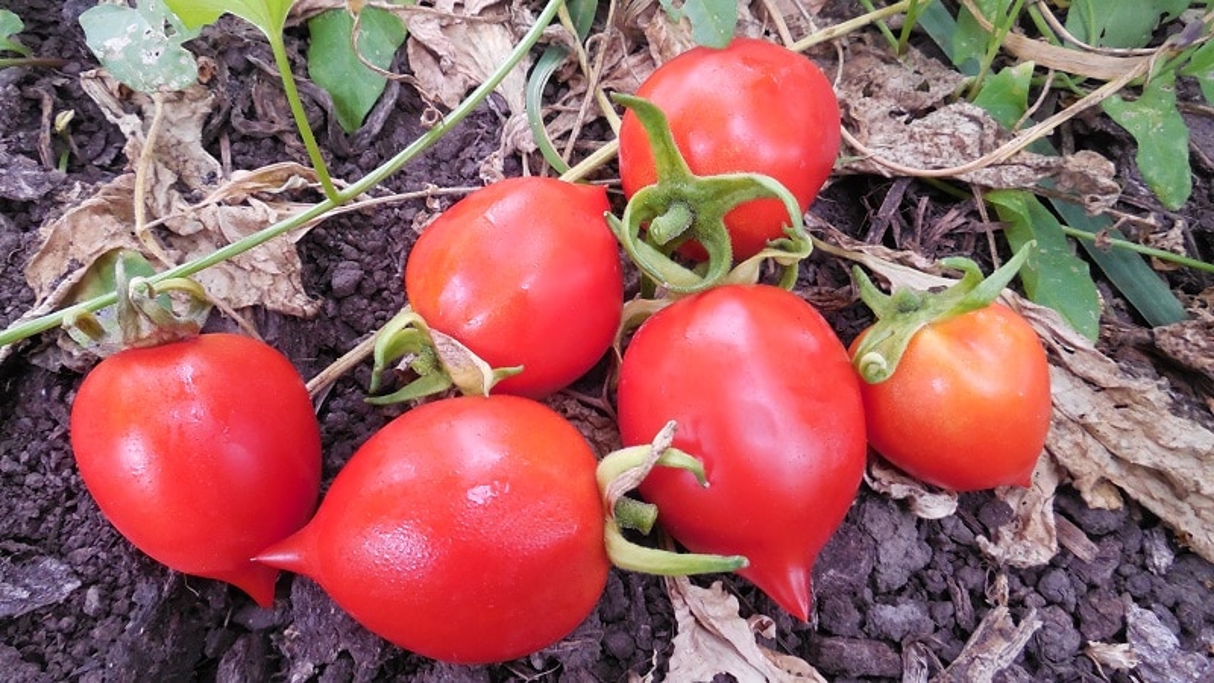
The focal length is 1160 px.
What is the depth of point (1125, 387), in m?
0.230
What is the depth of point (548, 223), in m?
0.203
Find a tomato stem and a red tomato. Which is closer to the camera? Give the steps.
Tomato stem: at (697, 214), depth ≈ 20.3 cm
Red tomato: at (462, 530), depth ≈ 17.6 cm
Compare the depths: 17.6 < 20.3
Closer to the camera: red tomato
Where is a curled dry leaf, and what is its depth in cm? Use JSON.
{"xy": [173, 211], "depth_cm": 23.2}
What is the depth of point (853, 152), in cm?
25.3
